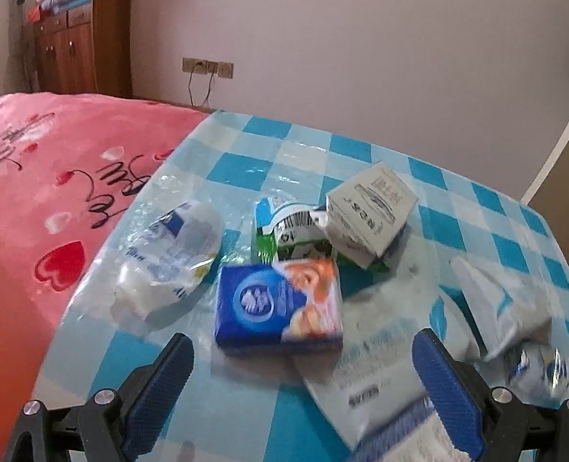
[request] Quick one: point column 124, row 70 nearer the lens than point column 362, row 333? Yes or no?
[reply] no
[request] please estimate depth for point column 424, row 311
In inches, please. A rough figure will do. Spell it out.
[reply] seven inches
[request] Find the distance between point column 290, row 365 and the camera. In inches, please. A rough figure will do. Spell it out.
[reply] seven inches
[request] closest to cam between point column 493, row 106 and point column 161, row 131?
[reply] point column 161, row 131
